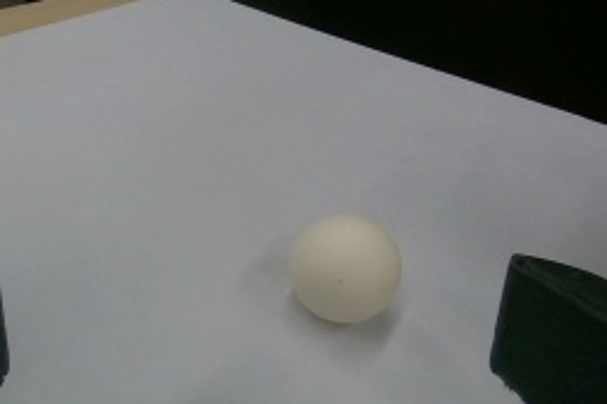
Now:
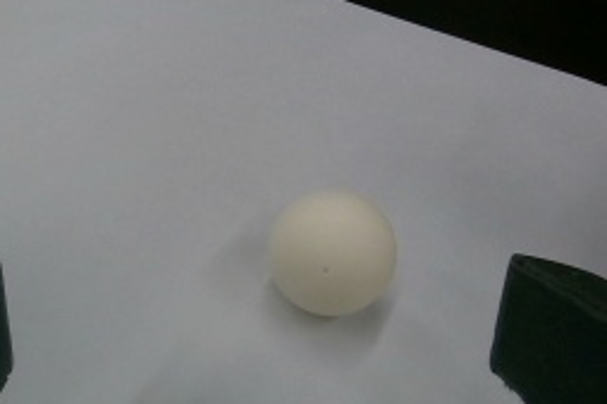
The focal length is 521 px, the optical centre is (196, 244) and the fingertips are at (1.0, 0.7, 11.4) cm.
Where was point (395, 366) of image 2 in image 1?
[403, 369]
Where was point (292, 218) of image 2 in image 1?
[311, 238]
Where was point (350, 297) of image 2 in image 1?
[362, 306]
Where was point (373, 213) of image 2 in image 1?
[383, 234]
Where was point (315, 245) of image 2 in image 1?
[331, 260]
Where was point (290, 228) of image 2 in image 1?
[308, 246]
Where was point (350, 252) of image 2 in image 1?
[362, 266]
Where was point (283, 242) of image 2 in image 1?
[302, 258]
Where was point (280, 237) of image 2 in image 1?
[300, 255]
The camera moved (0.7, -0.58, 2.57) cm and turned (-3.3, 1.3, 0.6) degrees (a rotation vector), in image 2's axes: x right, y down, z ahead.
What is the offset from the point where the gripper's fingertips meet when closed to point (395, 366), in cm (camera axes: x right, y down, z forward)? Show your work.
Match in image 1: (403, 369)
Lens distortion: small
Without the rotation = (403, 369) rotated by (3.3, -1.3, -0.6) degrees = (388, 335)
Parallax in y = 335 - 366 = -31 px
Pixels from centre = 335 - 244 = 91 px
Depth = (focal length * move down - pixels from centre * move ahead) / parallax = (521 * (-0.58) - 91 * 2.57) / (-31) = (-302.18 - 233.87) / (-31) = -536.05 / (-31) = 17.3 cm
Right of the camera = (x - centre x) * depth / focal length = (395 - 196) * 17.3 / 521 = 6.6 cm
Down from the camera = (y - centre y) * depth / focal length = (366 - 244) * 17.3 / 521 = 4.1 cm
From the fingertips = (right, down, depth) - fingertips = (6.6, 4.1, 17.3) - (1.0, 0.7, 11.4) = (5.6, 3.4, 5.9) cm
Would closing now pinch that exact spot? no
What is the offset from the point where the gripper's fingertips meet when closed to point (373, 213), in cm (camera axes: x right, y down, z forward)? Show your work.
Match in image 1: (383, 234)
Lens distortion: small, but the parallax is too slight for a reliable depth
Depth: about 15.9 cm
Right of the camera = (x - centre x) * depth / focal length = (373 - 196) * 15.9 / 521 = 5.4 cm
Down from the camera = (y - centre y) * depth / focal length = (213 - 244) * 15.9 / 521 = -0.9 cm
From the fingertips = (right, down, depth) - fingertips = (5.4, -0.9, 15.9) - (1.0, 0.7, 11.4) = (4.4, -1.6, 4.5) cm
Would closing now pinch that exact spot? no
